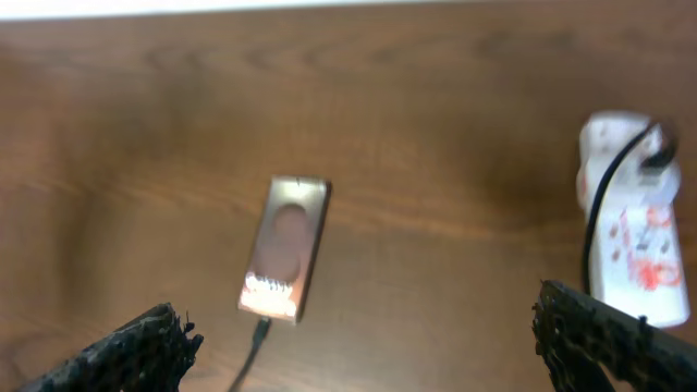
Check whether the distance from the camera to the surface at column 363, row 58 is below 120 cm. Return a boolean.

true

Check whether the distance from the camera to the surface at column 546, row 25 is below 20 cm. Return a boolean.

false

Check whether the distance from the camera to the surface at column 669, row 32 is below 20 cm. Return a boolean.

false

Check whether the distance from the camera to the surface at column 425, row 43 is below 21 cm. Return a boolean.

false

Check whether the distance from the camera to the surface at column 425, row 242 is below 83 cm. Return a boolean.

true

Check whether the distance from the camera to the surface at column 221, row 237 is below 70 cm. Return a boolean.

true

